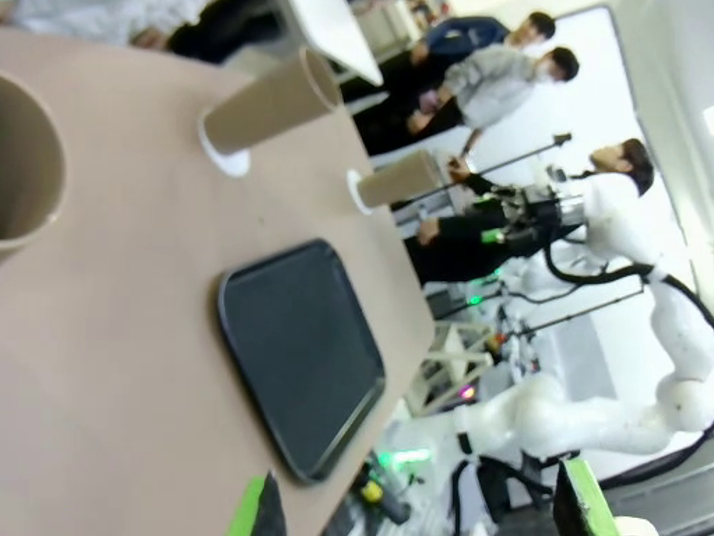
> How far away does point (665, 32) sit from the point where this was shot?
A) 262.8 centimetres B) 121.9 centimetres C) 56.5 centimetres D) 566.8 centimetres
A
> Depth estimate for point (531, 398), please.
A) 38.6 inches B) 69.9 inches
A
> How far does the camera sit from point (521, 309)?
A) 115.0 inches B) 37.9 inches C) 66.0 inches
A
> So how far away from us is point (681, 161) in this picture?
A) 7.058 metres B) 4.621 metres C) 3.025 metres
C
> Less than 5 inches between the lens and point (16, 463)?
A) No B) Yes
A
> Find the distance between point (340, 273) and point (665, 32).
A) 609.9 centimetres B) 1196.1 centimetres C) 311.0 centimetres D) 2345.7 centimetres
C
